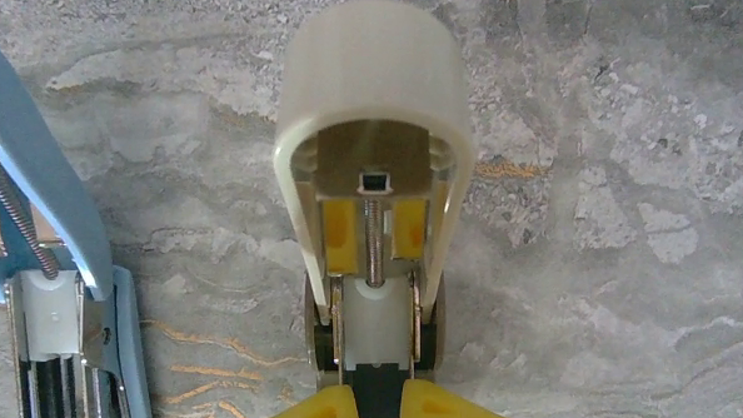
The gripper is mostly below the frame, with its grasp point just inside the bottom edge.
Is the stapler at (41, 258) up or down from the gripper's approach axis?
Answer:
Shift up.
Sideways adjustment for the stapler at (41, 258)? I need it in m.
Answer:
About 0.069 m to the left, I think.
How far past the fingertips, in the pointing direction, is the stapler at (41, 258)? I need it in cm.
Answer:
About 1.8 cm.
